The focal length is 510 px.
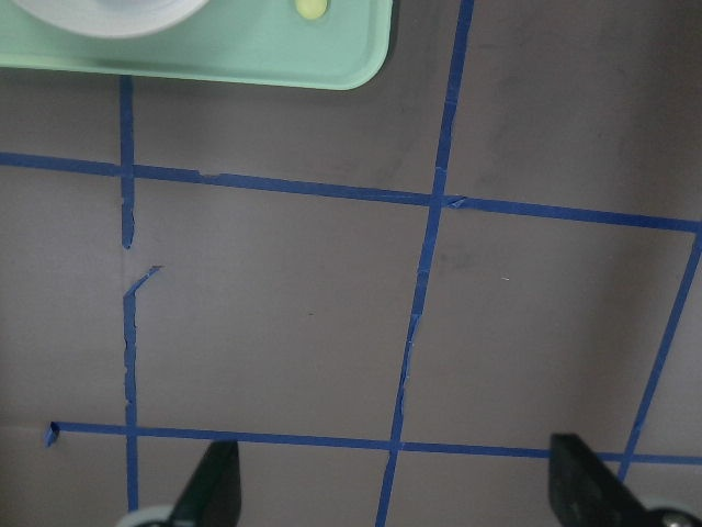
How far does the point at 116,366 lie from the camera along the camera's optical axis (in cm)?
43.9

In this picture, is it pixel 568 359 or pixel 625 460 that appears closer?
pixel 568 359

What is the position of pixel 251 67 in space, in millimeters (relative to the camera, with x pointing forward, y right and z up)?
(368, -73, 143)

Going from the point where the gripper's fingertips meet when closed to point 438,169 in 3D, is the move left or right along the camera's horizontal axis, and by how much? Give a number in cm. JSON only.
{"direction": "right", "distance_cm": 5.5}

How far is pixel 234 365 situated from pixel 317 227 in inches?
5.65

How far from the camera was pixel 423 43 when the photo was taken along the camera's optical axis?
373 mm

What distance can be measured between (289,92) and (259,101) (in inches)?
0.91

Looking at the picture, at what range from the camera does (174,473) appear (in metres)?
0.478

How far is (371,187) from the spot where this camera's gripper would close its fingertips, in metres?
0.271

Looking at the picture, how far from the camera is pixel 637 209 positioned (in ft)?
1.387

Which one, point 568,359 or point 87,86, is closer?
point 87,86

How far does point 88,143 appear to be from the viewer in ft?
1.249

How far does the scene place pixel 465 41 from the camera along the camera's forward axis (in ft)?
1.227

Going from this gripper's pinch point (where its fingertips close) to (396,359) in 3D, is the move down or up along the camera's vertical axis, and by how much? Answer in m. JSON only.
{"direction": "down", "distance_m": 0.026}

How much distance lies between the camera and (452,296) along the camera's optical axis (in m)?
0.438

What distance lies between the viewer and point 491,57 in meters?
0.379

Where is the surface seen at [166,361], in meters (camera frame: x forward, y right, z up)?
(0.441, -0.161, -0.084)

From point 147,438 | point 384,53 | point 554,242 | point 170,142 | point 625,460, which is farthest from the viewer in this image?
point 625,460

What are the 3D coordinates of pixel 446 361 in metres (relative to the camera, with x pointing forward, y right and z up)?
(0.457, 0.085, -0.087)

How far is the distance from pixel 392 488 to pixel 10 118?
1.490 feet

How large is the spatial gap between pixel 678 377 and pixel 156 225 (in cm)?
48.7

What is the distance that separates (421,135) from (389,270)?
0.112 meters

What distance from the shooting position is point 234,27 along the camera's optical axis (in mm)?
360

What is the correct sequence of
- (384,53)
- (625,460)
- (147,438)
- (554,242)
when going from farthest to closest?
(625,460), (147,438), (554,242), (384,53)

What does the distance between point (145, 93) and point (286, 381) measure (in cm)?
26.0

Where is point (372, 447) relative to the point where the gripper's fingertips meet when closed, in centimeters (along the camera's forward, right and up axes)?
(32.1, 0.7, -11.4)

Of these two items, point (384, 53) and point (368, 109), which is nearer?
point (384, 53)
